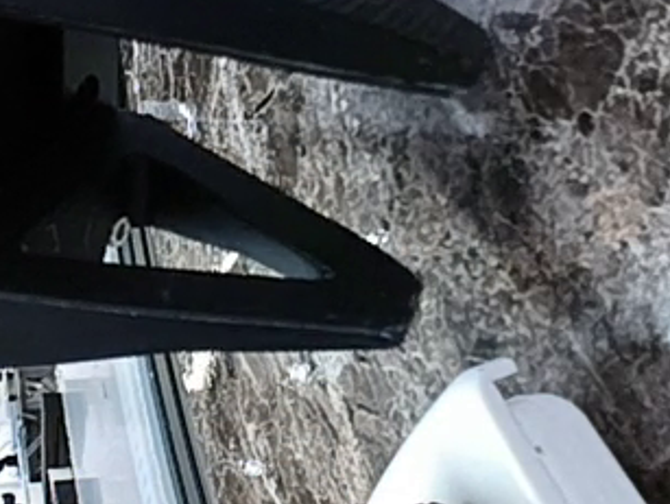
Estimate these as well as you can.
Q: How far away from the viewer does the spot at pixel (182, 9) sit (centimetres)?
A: 7.7
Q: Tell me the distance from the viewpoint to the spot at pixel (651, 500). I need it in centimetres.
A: 9.1
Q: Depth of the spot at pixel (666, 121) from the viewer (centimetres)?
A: 8.7
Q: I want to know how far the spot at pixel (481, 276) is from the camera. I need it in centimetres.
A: 12.5
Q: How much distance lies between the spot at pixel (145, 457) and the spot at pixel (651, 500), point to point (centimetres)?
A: 33.0
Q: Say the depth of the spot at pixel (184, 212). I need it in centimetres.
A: 13.6
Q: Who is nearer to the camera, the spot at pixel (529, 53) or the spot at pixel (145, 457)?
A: spot at pixel (529, 53)
